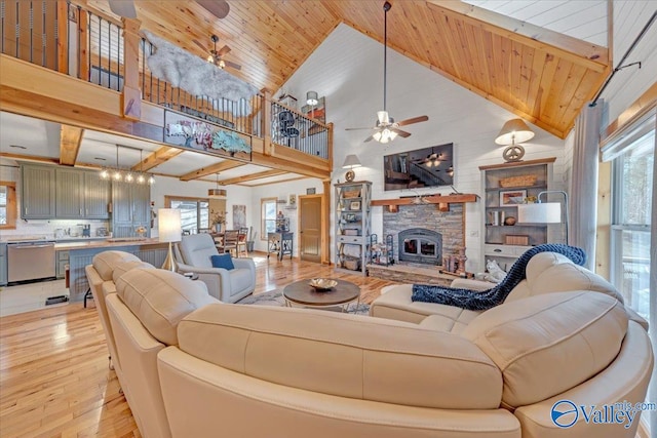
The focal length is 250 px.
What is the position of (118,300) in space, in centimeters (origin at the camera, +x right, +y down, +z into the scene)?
(-108, 42, 126)

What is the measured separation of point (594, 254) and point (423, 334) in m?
2.78

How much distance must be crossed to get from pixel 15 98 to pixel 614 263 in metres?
5.73

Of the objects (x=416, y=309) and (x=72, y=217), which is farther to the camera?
(x=72, y=217)

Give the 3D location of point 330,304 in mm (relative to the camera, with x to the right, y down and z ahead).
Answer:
(15, 827, 2383)

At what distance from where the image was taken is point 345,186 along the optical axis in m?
5.69

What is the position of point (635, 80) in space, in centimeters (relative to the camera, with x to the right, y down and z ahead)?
(211, -95, 168)

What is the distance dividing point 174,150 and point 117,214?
312cm

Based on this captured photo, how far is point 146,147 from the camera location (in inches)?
175

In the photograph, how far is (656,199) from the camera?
47.7 inches

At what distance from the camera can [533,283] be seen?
1.77 meters

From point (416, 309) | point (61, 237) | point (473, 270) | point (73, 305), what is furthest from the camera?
point (61, 237)

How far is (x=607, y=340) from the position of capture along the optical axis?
0.76 metres

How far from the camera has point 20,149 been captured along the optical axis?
4406mm

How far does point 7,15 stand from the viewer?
103 inches

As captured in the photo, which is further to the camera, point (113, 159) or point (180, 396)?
point (113, 159)

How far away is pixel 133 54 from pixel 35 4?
1.17 metres

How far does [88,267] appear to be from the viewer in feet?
6.73

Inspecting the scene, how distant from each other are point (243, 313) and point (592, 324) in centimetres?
109

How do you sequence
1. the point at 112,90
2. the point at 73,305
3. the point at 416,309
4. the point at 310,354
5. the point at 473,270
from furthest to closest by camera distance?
the point at 473,270 → the point at 73,305 → the point at 112,90 → the point at 416,309 → the point at 310,354

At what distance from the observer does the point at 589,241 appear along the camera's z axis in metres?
2.31

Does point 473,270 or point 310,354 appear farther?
point 473,270

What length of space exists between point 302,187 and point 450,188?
4112mm
